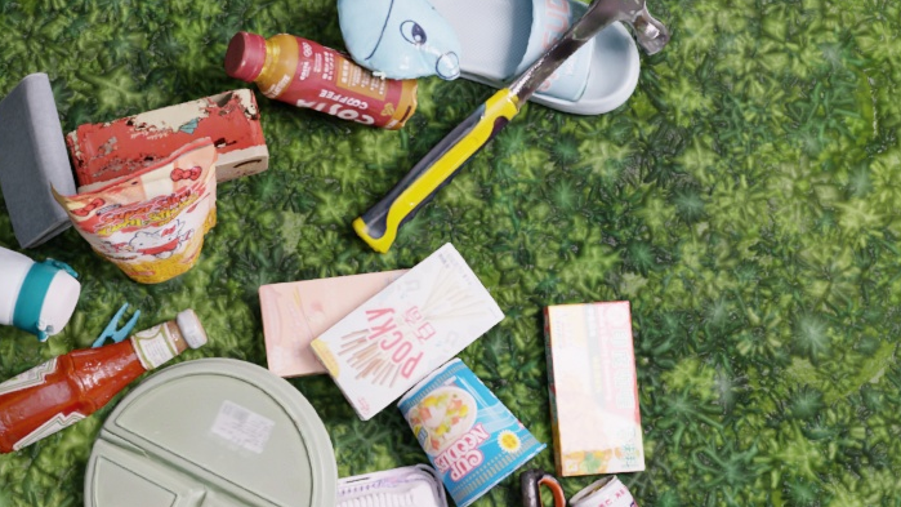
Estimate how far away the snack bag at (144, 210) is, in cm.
98.0
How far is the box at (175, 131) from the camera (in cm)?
104.6
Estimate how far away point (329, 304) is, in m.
1.059
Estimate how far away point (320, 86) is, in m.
1.014
